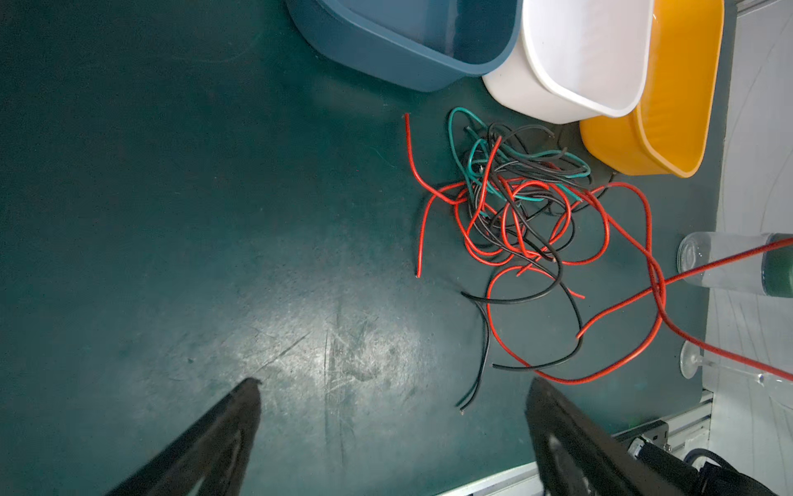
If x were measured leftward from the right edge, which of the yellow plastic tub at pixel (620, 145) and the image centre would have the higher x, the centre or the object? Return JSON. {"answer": "the centre"}
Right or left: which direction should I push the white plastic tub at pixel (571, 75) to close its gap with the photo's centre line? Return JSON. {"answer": "left"}
